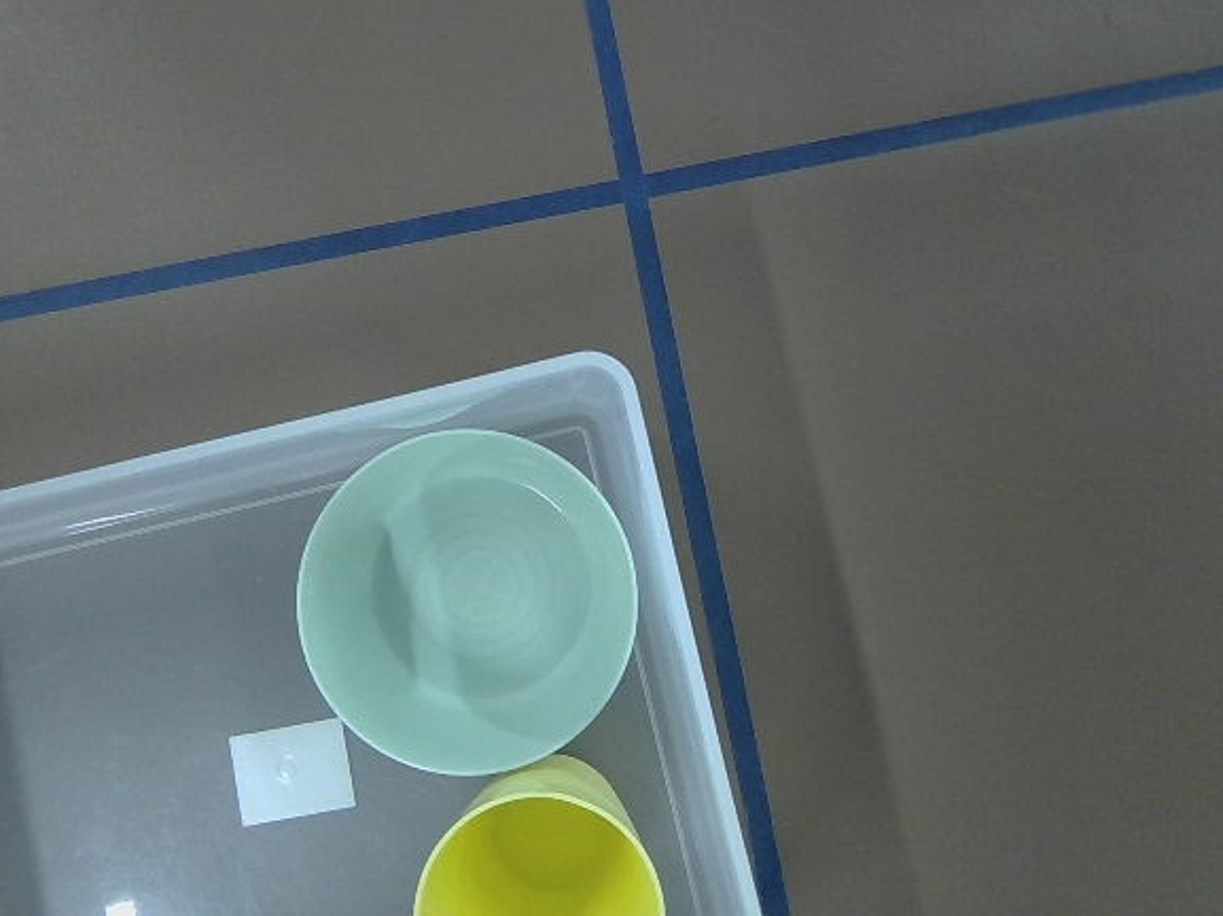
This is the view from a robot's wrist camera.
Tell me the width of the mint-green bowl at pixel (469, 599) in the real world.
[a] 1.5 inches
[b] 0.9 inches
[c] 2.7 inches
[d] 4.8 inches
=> d
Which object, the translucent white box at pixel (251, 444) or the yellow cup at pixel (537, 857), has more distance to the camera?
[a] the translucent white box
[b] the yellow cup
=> b
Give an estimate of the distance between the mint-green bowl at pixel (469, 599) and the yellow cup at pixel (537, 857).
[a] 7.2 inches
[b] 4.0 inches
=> b
